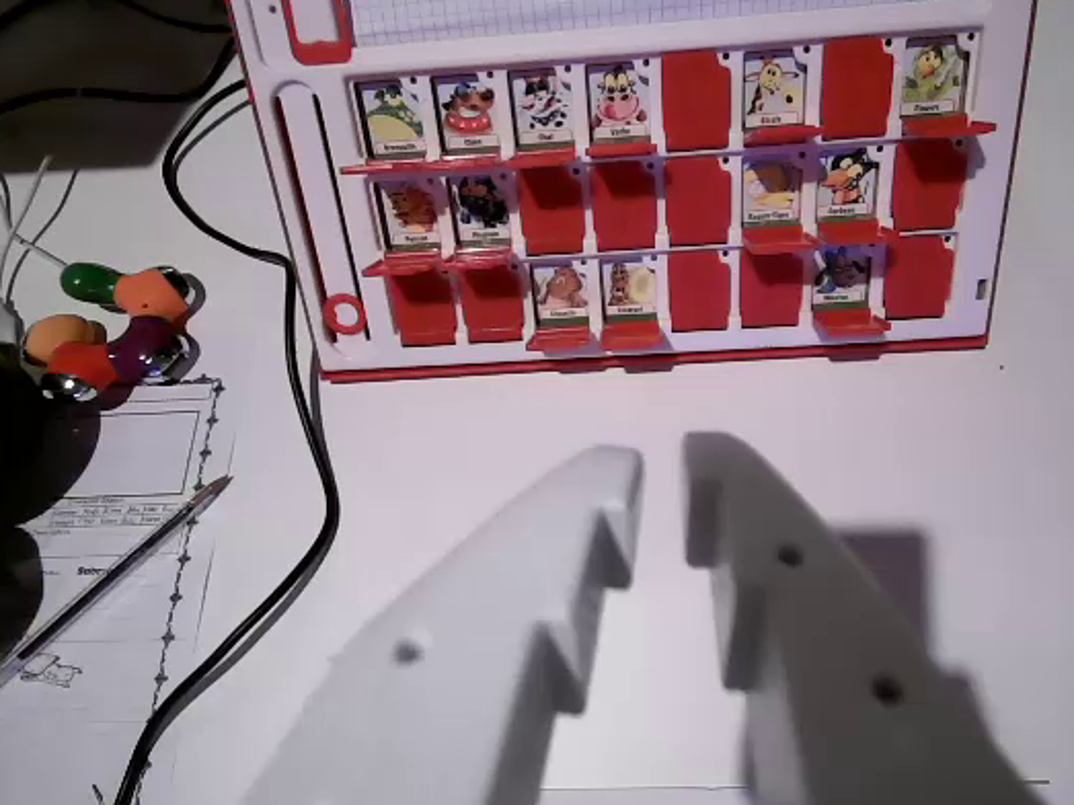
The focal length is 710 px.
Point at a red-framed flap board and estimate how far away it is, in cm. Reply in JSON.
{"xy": [1001, 161], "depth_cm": 29.0}
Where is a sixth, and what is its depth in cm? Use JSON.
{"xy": [773, 189], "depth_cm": 29.9}
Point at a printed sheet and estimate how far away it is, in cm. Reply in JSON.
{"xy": [136, 530], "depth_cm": 32.3}
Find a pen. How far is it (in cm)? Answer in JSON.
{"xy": [95, 592], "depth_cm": 31.3}
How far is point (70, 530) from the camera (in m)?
0.326
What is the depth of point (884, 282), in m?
0.313
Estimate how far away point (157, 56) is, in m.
0.448
